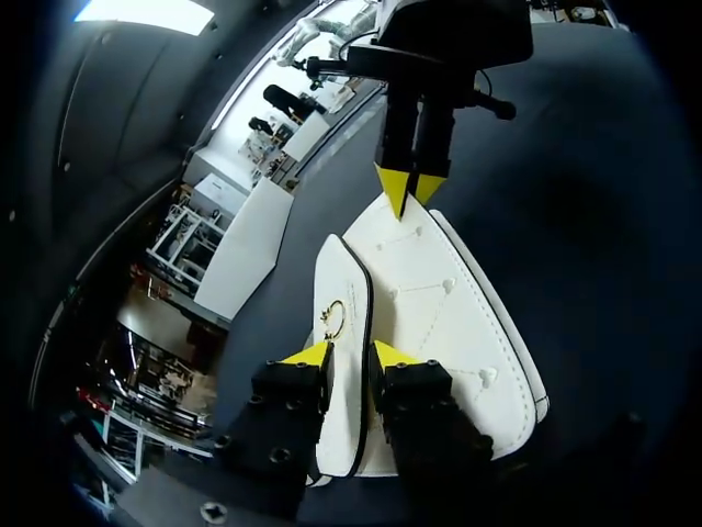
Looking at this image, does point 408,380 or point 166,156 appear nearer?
point 408,380

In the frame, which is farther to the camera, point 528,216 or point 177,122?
point 177,122

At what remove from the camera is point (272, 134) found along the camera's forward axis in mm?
4598

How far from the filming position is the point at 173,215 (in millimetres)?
3296

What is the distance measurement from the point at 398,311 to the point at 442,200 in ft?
0.489

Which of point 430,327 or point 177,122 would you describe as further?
point 177,122

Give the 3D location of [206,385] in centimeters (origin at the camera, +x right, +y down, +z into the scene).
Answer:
(-254.9, 219.8, 310.7)

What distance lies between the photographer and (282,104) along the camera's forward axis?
3.692m

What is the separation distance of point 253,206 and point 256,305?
0.945 ft

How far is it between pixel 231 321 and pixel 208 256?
11.114 ft

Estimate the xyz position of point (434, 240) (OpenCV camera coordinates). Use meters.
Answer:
(0.048, -0.012, 0.126)

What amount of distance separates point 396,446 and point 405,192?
0.151 meters

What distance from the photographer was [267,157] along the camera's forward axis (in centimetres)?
498.3

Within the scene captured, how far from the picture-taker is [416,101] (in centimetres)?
12.0

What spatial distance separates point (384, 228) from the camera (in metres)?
0.178

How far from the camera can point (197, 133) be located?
13.366 feet

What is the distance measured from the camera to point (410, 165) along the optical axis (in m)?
0.147
